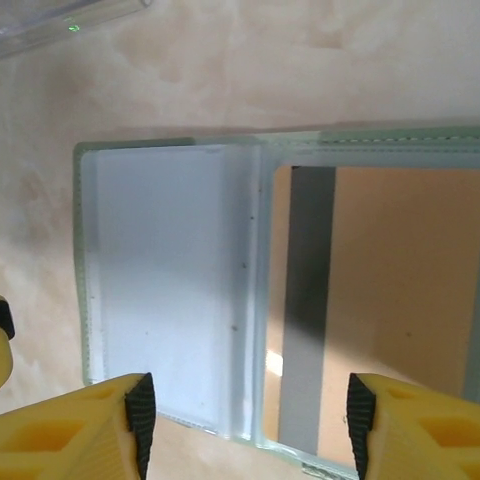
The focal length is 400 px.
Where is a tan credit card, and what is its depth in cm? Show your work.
Pixel: (376, 247)
Endpoints: (269, 311), (471, 320)
Size in the image = √((471 - 269)² + (320 - 311)²) = 202 px
Physical size ≈ 5.4 cm
Depth = focal length · physical size / size in the image = 400 · 5.4 / 202 = 10.7 cm
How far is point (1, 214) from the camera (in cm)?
19.1
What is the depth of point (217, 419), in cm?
13.5
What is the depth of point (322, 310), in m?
0.113
